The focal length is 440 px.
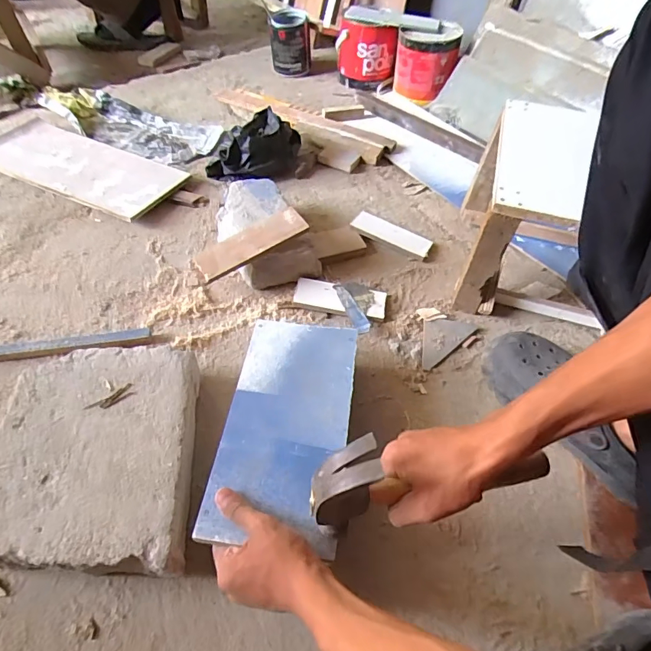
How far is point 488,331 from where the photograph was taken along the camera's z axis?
697mm

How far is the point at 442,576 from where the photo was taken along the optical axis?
478 millimetres

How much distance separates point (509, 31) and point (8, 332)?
1166mm

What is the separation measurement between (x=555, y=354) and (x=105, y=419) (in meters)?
0.57

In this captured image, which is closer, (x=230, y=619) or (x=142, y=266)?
(x=230, y=619)

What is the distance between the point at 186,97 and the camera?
1078 mm

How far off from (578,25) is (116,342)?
1.11m

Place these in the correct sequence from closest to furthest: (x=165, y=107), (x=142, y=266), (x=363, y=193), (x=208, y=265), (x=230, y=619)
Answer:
(x=230, y=619) < (x=208, y=265) < (x=142, y=266) < (x=363, y=193) < (x=165, y=107)

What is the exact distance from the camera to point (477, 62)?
1.04m

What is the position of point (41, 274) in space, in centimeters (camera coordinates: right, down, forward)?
(-45.4, -8.1, 70.3)

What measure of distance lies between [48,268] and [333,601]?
2.186ft

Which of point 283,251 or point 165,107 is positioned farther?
point 165,107

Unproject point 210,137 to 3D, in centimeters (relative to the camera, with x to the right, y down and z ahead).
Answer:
(-25.1, -40.9, 96.1)

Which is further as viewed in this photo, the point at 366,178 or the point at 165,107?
the point at 165,107

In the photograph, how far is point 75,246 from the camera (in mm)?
750

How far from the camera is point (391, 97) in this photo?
116.3cm

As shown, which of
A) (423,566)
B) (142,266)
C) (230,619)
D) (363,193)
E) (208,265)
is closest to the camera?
(230,619)

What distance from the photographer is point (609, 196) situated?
0.41 meters

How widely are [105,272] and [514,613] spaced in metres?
0.73

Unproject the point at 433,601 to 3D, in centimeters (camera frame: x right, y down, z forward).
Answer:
(11.4, 29.0, 46.3)

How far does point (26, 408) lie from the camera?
1.609 feet

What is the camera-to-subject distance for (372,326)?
679 millimetres

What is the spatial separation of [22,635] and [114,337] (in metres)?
0.34
